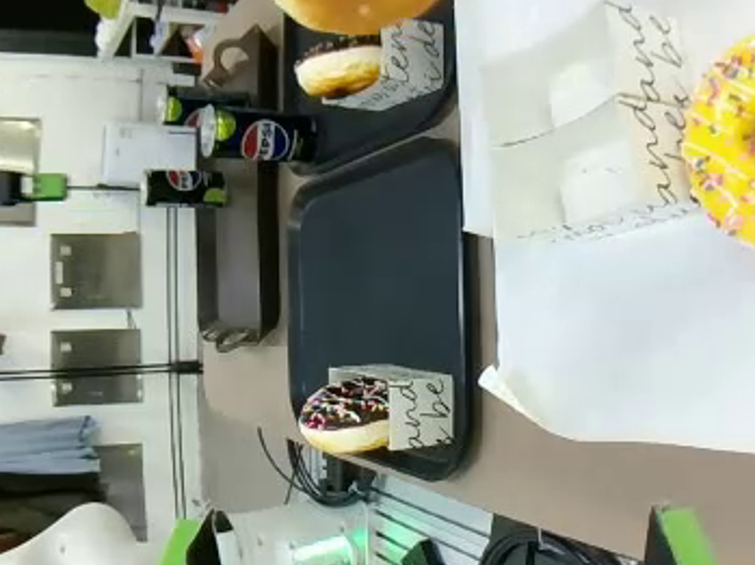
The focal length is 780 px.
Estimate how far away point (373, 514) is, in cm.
101.4
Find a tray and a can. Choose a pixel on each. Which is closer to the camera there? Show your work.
Tray: pixel (377, 241), depth ≈ 68.3 cm
Can: pixel (165, 187), depth ≈ 100.6 cm
Depths: 68.3 < 100.6
Closer to the camera: tray
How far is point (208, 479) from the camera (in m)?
4.098
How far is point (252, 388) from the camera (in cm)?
97.8
